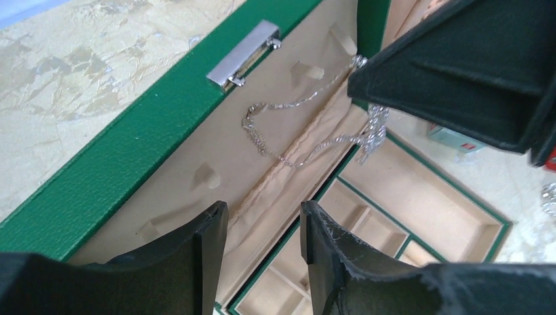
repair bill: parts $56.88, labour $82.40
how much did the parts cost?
the parts cost $56.88.
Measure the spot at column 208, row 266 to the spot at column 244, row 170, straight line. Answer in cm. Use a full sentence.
The direct distance between the spot at column 208, row 266 and the spot at column 244, row 170 works out to 8.7cm.
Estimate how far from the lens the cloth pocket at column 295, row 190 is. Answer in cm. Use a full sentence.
Looking through the camera, the cloth pocket at column 295, row 190 is about 25.5cm away.
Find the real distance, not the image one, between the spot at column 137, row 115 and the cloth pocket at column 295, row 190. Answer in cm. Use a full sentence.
Going straight from the spot at column 137, row 115 to the cloth pocket at column 295, row 190 covers 17.2cm.
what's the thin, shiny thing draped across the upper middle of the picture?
it's a silver-coloured chain, like a necklace.
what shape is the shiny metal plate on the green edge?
a narrow rectangle
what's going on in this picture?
black gripper parts are over an open green box with a beige lining and divided compartments, with a thin silver chain hanging across it.
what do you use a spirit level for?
it's for checking whether a surface is perfectly horizontal or vertical.
